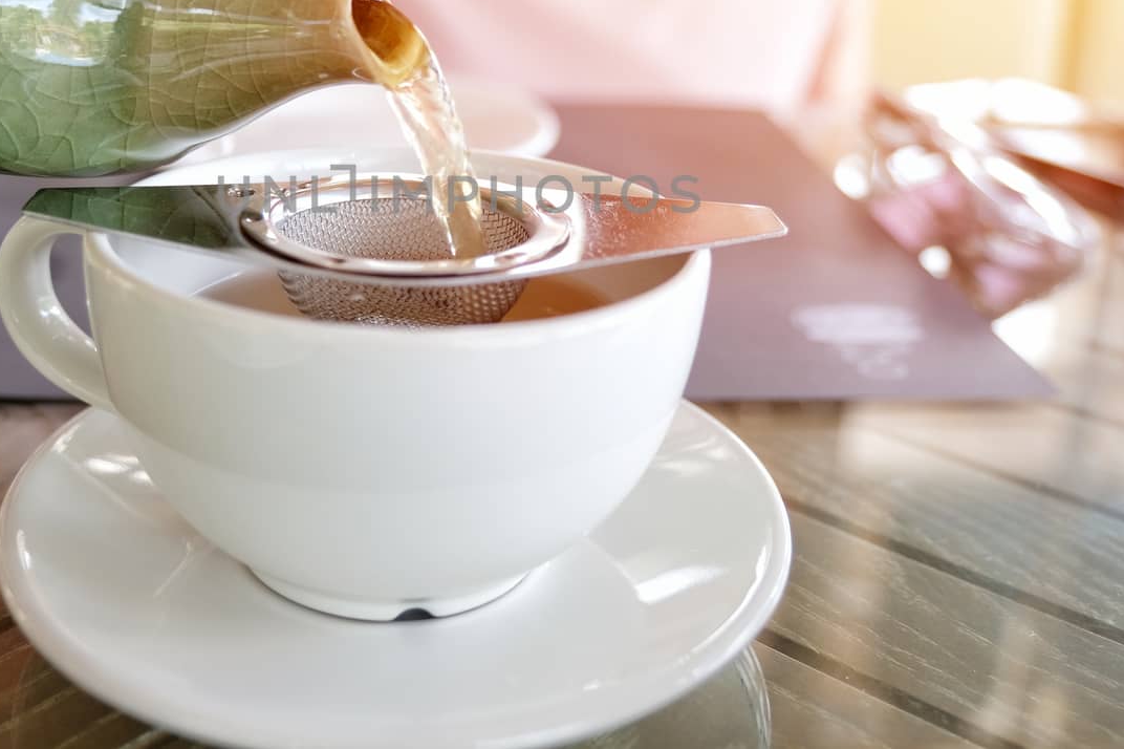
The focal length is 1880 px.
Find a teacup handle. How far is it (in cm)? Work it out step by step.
Position in the image: (46, 313)
Edge pixels: (13, 226), (90, 405)
Apparent span = √((90 - 13)² + (405 - 226)²) = 195 px
Physical span ≈ 3.8 cm
Distance from the camera = focal length · physical span / apparent span = 1880 · 3.8 / 195 = 36.6 cm
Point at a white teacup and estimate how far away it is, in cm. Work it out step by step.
Position in the image: (368, 412)
Edge pixels: (31, 362), (655, 452)
Apparent span = √((655 - 31)² + (452 - 362)²) = 630 px
Physical span ≈ 10.6 cm
Distance from the camera = focal length · physical span / apparent span = 1880 · 10.6 / 630 = 31.6 cm
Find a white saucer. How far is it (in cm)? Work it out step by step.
Position in the image: (382, 128)
Edge pixels: (184, 158), (556, 115)
Apparent span = √((556 - 184)² + (158 - 115)²) = 374 px
Physical span ≈ 12.0 cm
Distance from the camera = focal length · physical span / apparent span = 1880 · 12.0 / 374 = 60.3 cm
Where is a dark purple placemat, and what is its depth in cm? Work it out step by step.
Position in the image: (803, 276)
Edge pixels: (581, 105), (1031, 397)
Apparent span = √((1031 - 581)² + (397 - 105)²) = 536 px
Physical span ≈ 14.2 cm
Distance from the camera = focal length · physical span / apparent span = 1880 · 14.2 / 536 = 49.8 cm
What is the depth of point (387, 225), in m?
0.38
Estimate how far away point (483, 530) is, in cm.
31.8
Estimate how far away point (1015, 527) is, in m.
0.38
